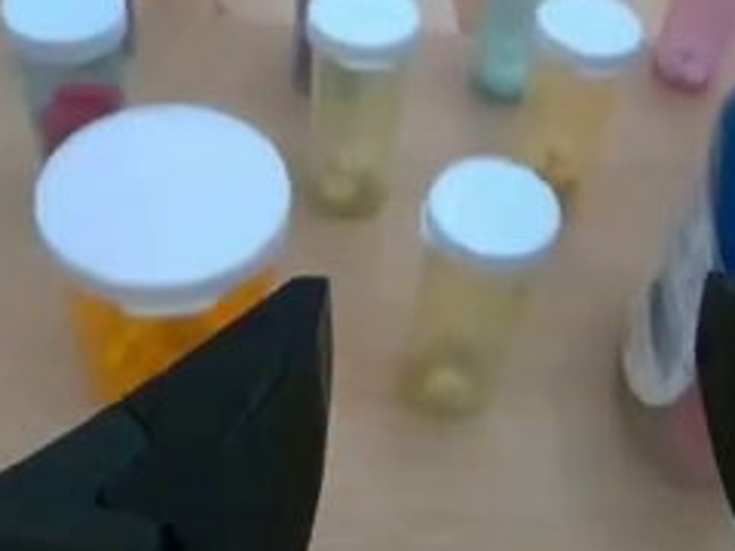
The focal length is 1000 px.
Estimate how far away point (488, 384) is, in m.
0.234
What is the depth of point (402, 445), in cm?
23.0
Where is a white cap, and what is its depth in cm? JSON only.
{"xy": [163, 185], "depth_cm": 18.7}
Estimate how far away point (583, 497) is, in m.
0.227
